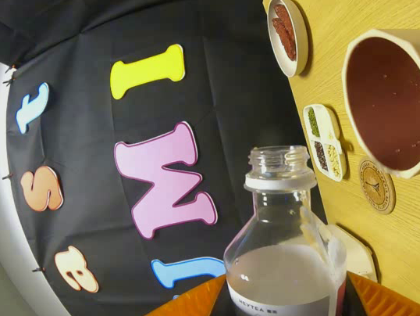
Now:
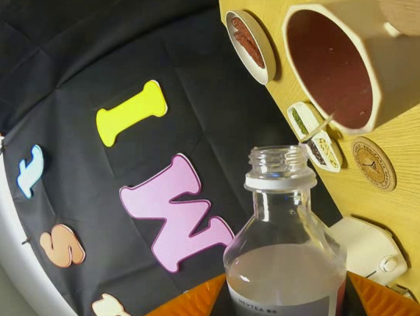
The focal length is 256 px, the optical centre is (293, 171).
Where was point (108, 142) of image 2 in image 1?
[117, 95]
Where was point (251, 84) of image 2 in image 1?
[274, 70]
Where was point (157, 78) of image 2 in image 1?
[182, 43]
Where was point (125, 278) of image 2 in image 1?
[96, 234]
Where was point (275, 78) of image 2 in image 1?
[302, 74]
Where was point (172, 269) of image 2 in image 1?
[147, 235]
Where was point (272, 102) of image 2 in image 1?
[290, 97]
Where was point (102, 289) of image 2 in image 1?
[70, 241]
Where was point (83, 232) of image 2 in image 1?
[67, 179]
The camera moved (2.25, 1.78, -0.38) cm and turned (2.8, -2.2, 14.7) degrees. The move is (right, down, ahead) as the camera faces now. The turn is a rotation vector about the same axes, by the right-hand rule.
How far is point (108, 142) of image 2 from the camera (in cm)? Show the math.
In image 1: (117, 95)
Lens distortion: too large to triangulate
Depth: about 73.7 cm
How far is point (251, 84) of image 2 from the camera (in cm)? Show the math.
In image 1: (274, 70)
Lens distortion: too large to triangulate
Depth: about 79.5 cm
